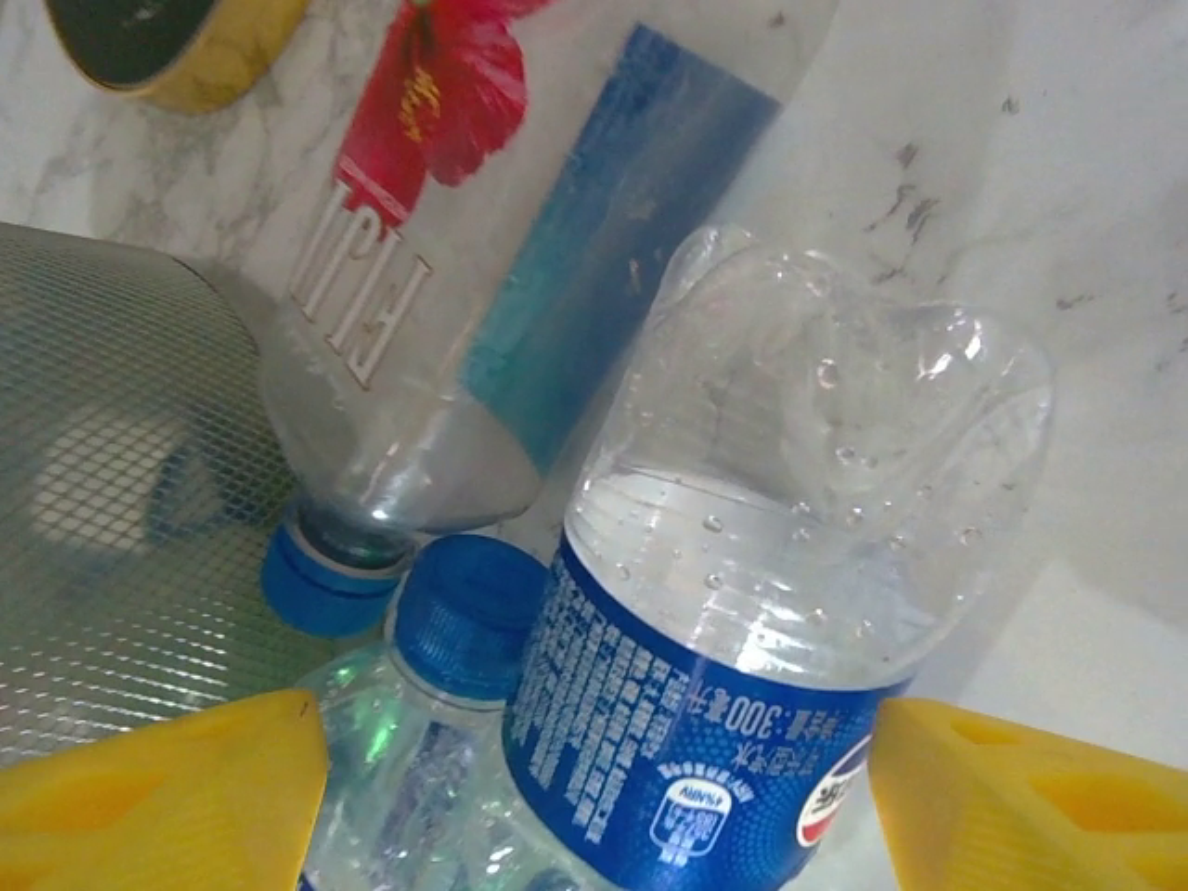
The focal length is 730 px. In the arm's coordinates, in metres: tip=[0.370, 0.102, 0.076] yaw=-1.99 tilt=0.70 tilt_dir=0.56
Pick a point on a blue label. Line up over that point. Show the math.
Blue label: pixel (715, 730)
Going straight down, the gripper lands at: (615, 723)
Offset right in the picture ≈ 0.014 m
Offset up in the picture ≈ 0.002 m
Picture right, in the arm's axes = (cos(yaw), sin(yaw)) = (cos(-1.99), sin(-1.99)) = (-0.407, -0.913)
Picture up, in the arm's axes = (-sin(yaw), cos(yaw)) = (0.913, -0.407)
Move = offset right × picture right + offset up × picture up = 0.014 × (-0.407, -0.913) + 0.002 × (0.913, -0.407) = (-0.004, -0.014) m
Goal = tip + move = (0.370, 0.102) + (-0.004, -0.014) = (0.366, 0.088) m
Length of the move = √((-0.004)² + (-0.014)²) = 0.015 m
Already lined up (within 0.02 m)? 0.015 < 0.02, so yes
